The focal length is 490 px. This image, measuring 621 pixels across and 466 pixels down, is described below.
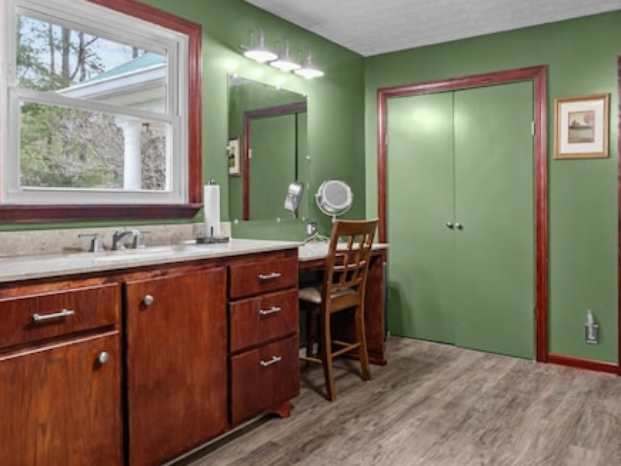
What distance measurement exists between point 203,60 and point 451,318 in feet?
8.41

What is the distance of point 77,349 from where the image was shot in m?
1.73

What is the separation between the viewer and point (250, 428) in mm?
2493

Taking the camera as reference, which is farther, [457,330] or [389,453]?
[457,330]

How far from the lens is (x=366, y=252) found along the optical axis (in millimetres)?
2963

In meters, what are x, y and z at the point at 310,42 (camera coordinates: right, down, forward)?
(0.01, -1.41, 3.57)

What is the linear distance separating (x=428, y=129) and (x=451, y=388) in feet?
6.46

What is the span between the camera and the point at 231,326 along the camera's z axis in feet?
7.36

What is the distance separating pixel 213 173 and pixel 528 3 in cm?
223

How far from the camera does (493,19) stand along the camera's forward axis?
318 centimetres

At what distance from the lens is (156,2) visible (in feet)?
8.51

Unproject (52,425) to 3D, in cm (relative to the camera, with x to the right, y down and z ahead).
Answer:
(-82, 61, 167)

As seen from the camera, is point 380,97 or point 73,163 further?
point 380,97

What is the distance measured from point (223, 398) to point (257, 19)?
2.30m

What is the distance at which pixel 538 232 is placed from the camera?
330cm

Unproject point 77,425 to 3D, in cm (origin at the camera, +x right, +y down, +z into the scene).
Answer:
(-77, 64, 173)

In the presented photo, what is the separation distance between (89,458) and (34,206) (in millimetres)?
1053

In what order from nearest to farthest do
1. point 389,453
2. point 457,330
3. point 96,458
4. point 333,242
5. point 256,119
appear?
point 96,458 → point 389,453 → point 333,242 → point 256,119 → point 457,330

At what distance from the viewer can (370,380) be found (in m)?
3.06

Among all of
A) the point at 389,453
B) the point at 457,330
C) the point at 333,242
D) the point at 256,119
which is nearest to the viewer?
the point at 389,453

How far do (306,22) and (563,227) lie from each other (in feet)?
7.53

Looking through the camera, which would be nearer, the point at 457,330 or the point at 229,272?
the point at 229,272

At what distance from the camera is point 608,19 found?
2971 mm
